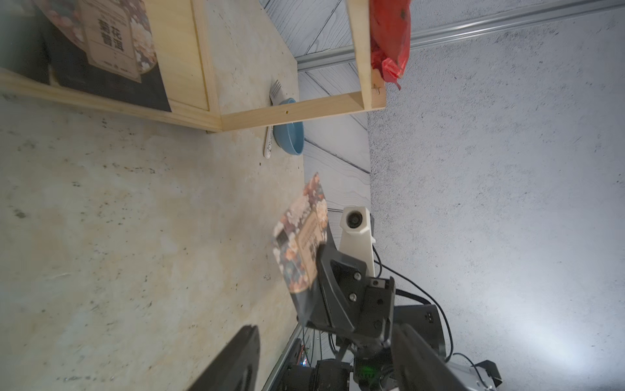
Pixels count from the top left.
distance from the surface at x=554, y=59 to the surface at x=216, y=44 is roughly 78.8 cm
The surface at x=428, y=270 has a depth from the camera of 68.4 cm.
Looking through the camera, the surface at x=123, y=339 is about 18.7 cm away.
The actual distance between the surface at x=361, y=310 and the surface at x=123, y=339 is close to 21.0 cm.
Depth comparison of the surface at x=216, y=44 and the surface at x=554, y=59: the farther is the surface at x=554, y=59.
